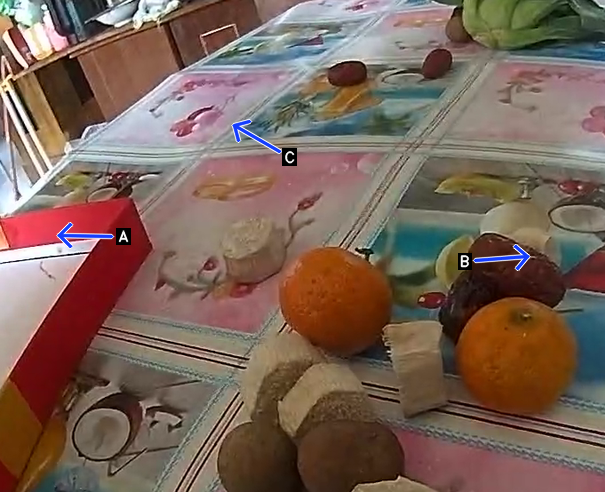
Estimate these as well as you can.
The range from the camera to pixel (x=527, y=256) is 144 millimetres.
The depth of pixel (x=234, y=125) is 372 millimetres.
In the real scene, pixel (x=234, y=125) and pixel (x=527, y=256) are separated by 268 millimetres, point to point.
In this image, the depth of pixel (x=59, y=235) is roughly 273 millimetres.
